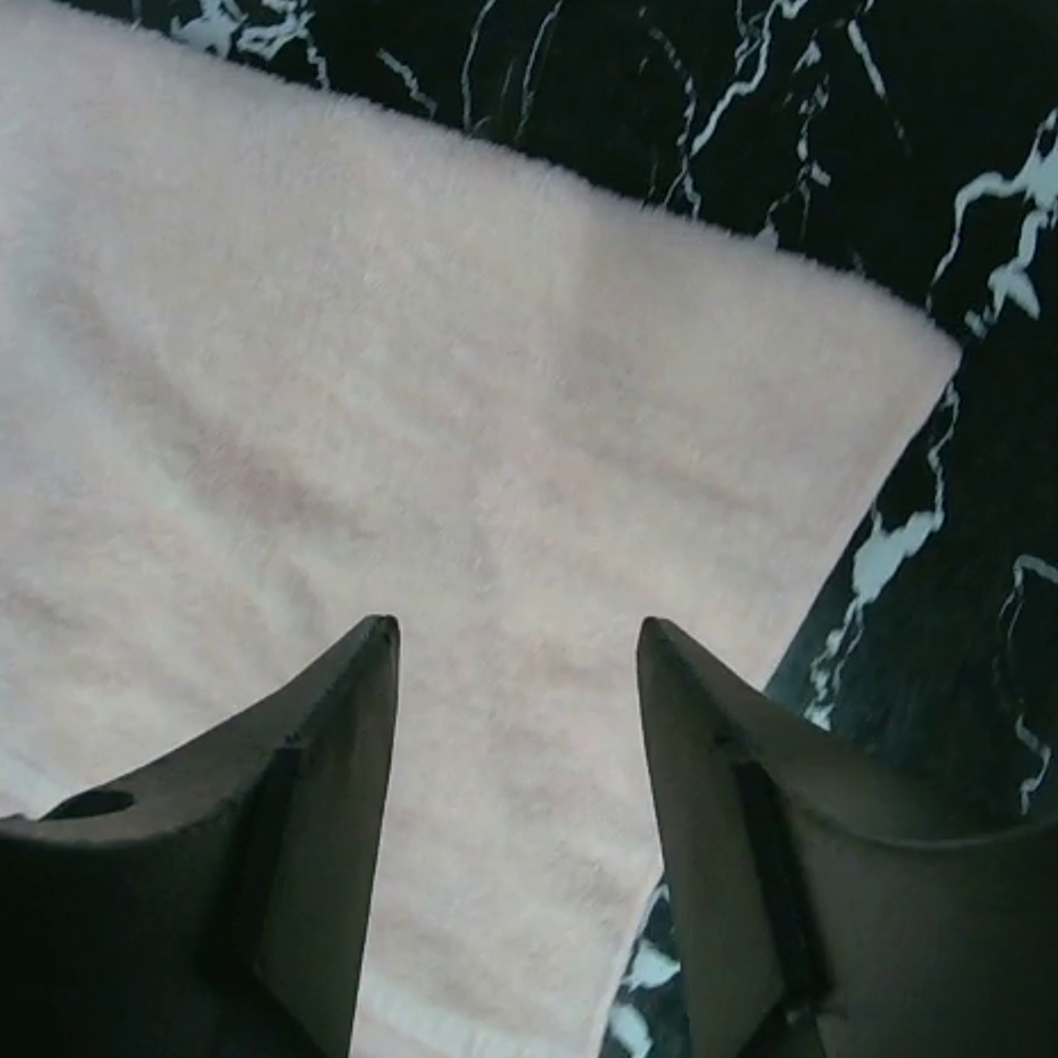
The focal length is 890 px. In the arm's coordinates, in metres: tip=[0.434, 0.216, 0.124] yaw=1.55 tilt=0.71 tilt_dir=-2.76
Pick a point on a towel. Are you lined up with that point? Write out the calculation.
Towel: at (276, 362)
Going straight down, the gripper lands at: (640, 510)
Offset right in the picture ~ -0.111 m
Offset up in the picture ~ 0.039 m
Picture right, in the arm's axes = (cos(yaw), sin(yaw)) = (cos(1.55), sin(1.55)) = (0.021, 1.000)
Picture up, in the arm's axes = (-sin(yaw), cos(yaw)) = (-1.000, 0.021)
Move = offset right * picture right + offset up * picture up = -0.111 * (0.021, 1.000) + 0.039 * (-1.000, 0.021) = (-0.041, -0.110) m
Goal = tip + move = (0.434, 0.216) + (-0.041, -0.110) = (0.393, 0.106) m
Distance to move = sqrt((-0.041)**2 + (-0.110)**2) = 0.117 m
Lined up (within 0.02 m)? 0.117 >= 0.02, so no
